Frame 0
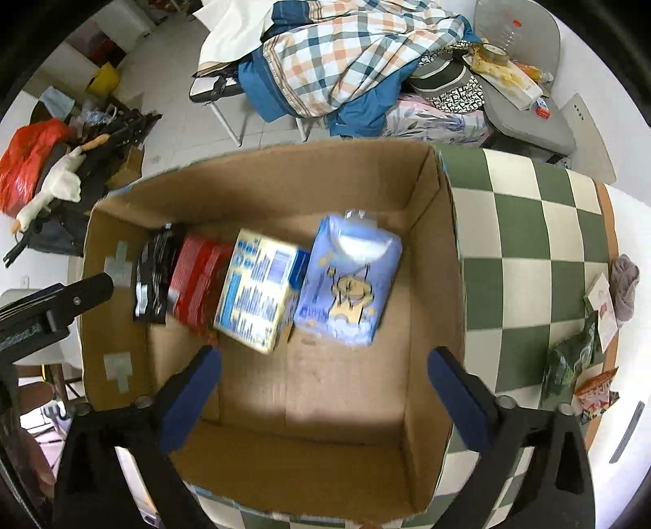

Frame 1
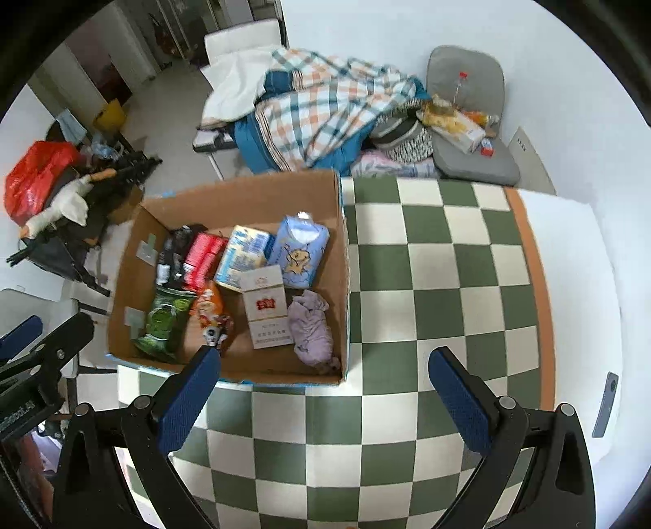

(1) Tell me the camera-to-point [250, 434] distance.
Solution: ~30.0 cm
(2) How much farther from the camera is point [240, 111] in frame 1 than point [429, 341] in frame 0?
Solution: 63.1 cm
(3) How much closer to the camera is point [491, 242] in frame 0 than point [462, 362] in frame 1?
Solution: 9.1 cm
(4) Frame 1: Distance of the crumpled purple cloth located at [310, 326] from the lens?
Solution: ~28.8 cm
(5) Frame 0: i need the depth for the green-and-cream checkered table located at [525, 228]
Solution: ~21.0 cm
